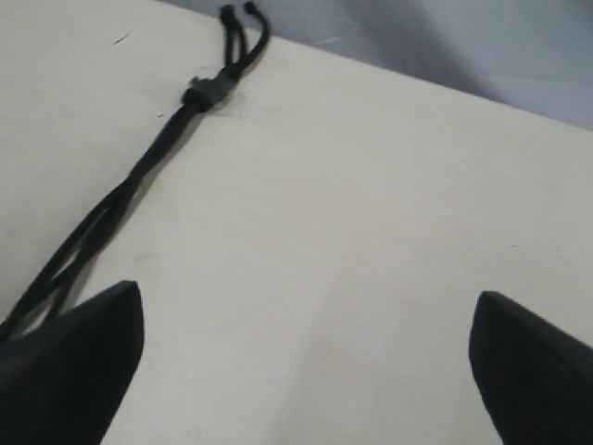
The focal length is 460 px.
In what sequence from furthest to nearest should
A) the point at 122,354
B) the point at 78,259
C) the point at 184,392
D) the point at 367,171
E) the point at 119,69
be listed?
the point at 119,69 > the point at 367,171 > the point at 78,259 > the point at 184,392 > the point at 122,354

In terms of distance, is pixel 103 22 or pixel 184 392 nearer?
pixel 184 392

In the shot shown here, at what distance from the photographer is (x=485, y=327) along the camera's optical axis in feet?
0.37

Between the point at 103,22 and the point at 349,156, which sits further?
the point at 103,22

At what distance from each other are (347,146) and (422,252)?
0.356 feet

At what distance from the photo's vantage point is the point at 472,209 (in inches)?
13.94

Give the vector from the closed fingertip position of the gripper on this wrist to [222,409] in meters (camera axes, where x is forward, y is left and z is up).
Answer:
(0.142, 0.043, -0.083)

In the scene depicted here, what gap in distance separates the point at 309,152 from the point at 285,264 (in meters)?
0.10

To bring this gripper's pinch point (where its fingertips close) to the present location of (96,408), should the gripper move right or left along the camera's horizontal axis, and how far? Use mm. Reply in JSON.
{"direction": "left", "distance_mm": 44}

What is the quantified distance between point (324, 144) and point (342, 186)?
45mm

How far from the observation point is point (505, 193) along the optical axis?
36.5 cm

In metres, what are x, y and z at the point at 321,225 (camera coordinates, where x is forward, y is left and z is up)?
(0.335, -0.018, -0.016)

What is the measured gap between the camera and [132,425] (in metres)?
0.25

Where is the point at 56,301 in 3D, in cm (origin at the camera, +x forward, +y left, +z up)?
(28.6, 14.8, -6.1)

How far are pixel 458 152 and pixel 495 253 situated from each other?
9.6 cm

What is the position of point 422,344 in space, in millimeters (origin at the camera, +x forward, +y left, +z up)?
(292, -81, -90)

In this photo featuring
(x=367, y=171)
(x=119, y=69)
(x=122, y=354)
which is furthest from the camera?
(x=119, y=69)

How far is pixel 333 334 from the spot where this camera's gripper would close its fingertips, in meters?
0.18

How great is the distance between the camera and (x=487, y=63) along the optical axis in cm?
69.9

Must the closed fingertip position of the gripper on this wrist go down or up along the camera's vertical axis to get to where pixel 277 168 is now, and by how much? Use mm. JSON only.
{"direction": "up", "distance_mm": 62}

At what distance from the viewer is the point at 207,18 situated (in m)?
0.47

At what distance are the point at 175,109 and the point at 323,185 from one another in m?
0.15

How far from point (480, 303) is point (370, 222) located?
224 millimetres

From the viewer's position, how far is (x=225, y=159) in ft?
1.20

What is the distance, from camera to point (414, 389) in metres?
0.28

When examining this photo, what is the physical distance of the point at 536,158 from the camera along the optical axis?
1.276ft

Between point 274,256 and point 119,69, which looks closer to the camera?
point 274,256
